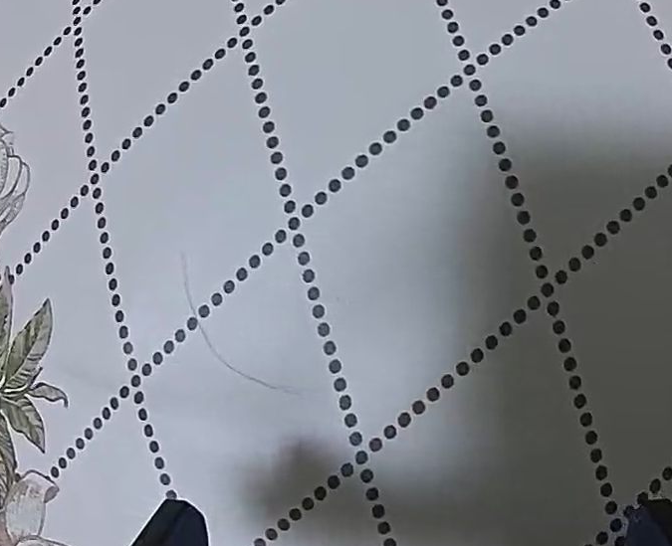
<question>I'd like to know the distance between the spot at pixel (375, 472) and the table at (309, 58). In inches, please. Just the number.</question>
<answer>5.1</answer>
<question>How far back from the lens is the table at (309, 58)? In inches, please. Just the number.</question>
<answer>7.4</answer>
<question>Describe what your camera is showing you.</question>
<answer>I see a pale surface with black dotted lines crossing to form a diamond pattern, and part of a printed plant design with green leaves along the left edge. A thin, curved, hair-like line lies across the pattern, and soft shadows fall over the right and lower parts. Dark tips of my gripper show at the bottom edge.</answer>
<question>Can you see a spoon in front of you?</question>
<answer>No, there isn't one.</answer>
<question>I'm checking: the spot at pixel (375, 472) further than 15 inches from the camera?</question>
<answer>Nope.</answer>
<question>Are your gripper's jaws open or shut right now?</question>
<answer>Open.</answer>
